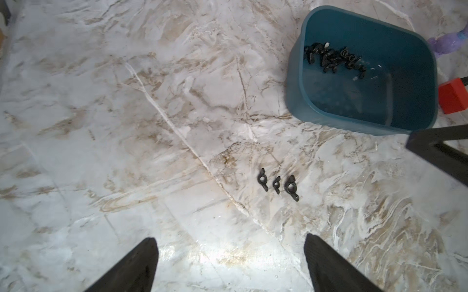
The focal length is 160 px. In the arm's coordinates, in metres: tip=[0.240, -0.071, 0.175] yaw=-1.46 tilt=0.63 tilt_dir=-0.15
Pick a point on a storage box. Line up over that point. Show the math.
Storage box: at (410, 83)
Going straight down, the gripper lands at: (211, 201)
Error right in the picture ~ 0.352 m
Error up in the picture ~ 0.192 m
Picture right, in the arm's axes = (cos(yaw), sin(yaw)) = (cos(-1.46), sin(-1.46)) = (0.111, -0.994)
Picture up, in the arm's axes = (-sin(yaw), cos(yaw)) = (0.994, 0.111)
Move = error right * picture right + error up * picture up = 0.352 * (0.111, -0.994) + 0.192 * (0.994, 0.111) = (0.230, -0.329) m
Target = tip + move = (0.240, -0.071) + (0.230, -0.329) = (0.470, -0.400) m
Length of the move = sqrt(0.230**2 + (-0.329)**2) = 0.401 m
Lined up already (within 0.02 m)? 0.401 >= 0.02, so no
